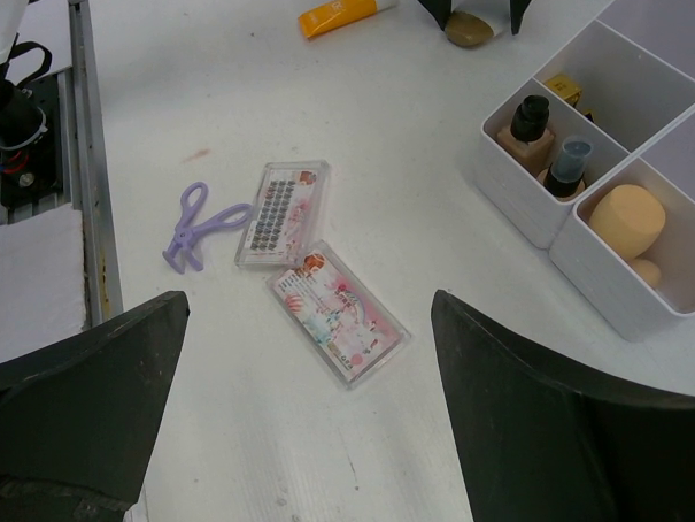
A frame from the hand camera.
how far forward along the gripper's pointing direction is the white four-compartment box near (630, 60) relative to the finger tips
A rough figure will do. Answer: Approximately 9 inches
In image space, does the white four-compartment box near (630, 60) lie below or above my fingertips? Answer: Above
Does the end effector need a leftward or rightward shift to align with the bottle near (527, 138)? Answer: Right
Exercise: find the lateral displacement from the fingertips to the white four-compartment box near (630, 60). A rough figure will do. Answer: 8 inches to the right
